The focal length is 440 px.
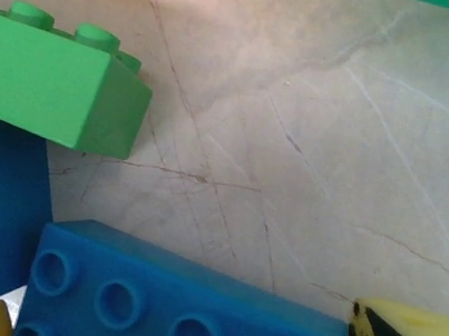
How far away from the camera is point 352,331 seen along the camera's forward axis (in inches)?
3.83

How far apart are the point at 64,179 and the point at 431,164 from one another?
88mm

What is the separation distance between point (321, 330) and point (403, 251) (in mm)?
32

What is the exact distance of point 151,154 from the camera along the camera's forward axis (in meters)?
0.11

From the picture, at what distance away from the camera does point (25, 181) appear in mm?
99

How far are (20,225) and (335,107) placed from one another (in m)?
0.08

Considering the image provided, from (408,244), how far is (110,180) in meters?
0.07

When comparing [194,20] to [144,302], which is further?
[194,20]

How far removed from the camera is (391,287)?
10.3 cm

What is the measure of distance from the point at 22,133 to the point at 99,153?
0.02 metres

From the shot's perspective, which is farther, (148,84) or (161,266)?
(148,84)

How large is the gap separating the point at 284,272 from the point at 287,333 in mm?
27

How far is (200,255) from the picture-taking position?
0.351 ft

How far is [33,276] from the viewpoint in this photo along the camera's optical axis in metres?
0.09

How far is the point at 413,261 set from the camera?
0.338ft

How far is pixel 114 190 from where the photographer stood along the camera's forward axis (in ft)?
0.36

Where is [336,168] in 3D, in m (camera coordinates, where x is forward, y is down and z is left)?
(0.105, 0.000, -0.026)

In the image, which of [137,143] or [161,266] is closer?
[161,266]

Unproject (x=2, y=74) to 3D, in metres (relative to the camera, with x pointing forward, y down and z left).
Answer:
(0.079, -0.018, 0.043)

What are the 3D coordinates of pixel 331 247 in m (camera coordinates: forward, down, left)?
(0.105, 0.018, -0.024)

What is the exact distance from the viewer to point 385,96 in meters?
0.10
